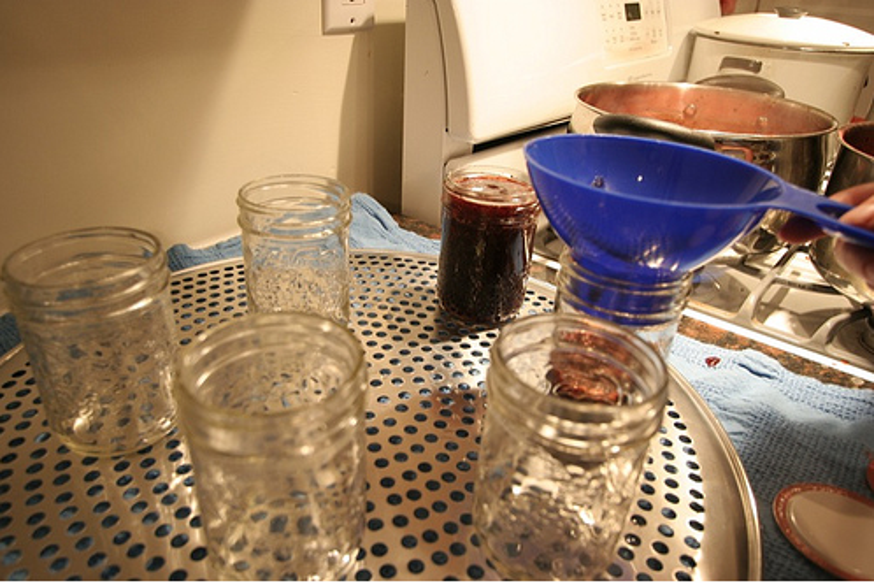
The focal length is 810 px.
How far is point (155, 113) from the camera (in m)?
0.714
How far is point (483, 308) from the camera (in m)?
0.650
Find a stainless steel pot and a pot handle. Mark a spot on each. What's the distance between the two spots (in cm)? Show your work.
Stainless steel pot: at (718, 129), depth ≈ 87.6 cm
Pot handle: at (651, 130), depth ≈ 62.4 cm
Difference in the image plane ≈ 14.9 cm
Depth difference = 87.6 - 62.4 = 25.2 cm
Straight-line distance = sqrt(difference in the image plane^2 + depth difference^2) = sqrt(14.9^2 + 25.2^2) = 29.3 cm
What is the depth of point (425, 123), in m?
0.823
